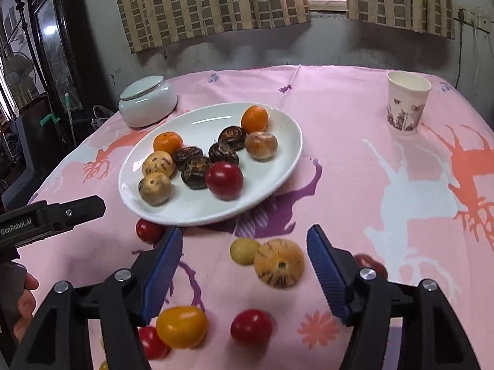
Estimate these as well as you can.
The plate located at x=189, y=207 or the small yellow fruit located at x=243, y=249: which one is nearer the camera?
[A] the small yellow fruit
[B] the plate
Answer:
A
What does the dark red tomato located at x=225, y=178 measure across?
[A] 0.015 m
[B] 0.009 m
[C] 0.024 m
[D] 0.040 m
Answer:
D
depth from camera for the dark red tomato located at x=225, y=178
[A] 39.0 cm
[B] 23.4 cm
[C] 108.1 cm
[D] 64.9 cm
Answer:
B
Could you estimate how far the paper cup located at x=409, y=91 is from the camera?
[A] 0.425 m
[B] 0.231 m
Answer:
B
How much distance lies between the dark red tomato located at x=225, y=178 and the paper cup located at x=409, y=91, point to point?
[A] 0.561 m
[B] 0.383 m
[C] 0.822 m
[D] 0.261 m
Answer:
D
